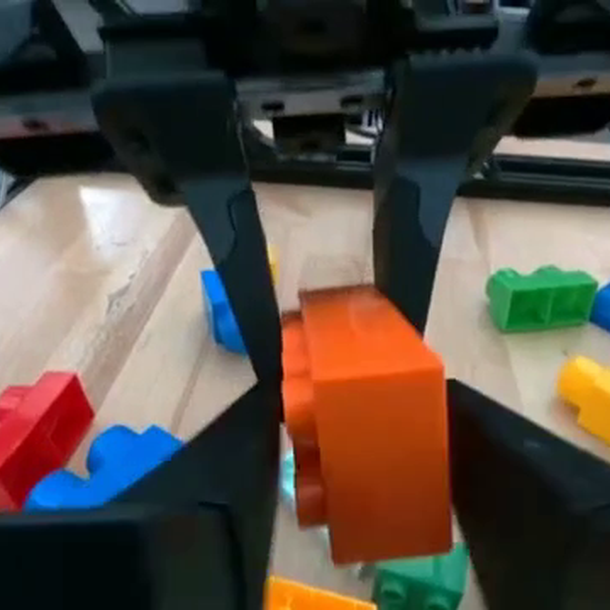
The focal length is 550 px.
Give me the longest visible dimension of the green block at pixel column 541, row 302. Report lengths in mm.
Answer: close to 67 millimetres
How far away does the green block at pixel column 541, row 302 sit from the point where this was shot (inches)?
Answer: It's roughly 14.1 inches from the lens.
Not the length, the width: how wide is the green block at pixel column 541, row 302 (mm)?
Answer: I'd put it at 41 millimetres.
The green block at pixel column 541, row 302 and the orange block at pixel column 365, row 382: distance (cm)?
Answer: My estimate is 31.4 centimetres.
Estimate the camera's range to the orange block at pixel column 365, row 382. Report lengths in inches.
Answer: Somewhere near 3.2 inches.
